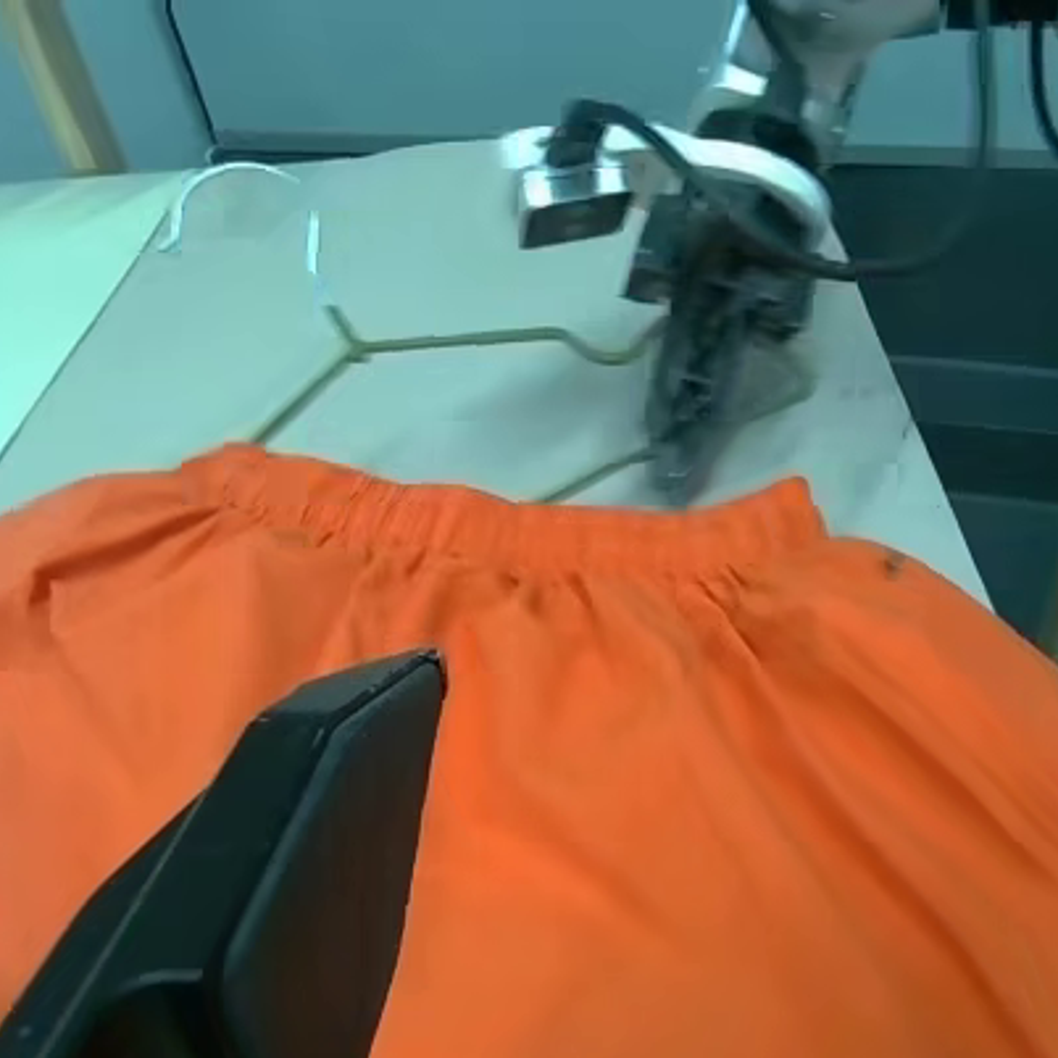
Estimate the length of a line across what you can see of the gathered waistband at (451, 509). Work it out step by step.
True size ≈ 20.8 cm
Edges: (194, 494), (824, 533)
Apparent size = √((824 − 194)² + (533 − 494)²) = 631 px
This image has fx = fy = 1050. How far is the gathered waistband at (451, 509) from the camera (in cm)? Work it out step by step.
Depth = focal length × true size ÷ apparent size = 1050 × 20.8 ÷ 631 = 34.6 cm
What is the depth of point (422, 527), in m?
0.34
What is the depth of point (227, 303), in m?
0.54
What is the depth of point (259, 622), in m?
0.30
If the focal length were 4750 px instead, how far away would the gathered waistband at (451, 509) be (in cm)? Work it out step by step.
Depth = focal length × true size ÷ apparent size = 4750 × 20.8 ÷ 631 = 156.6 cm
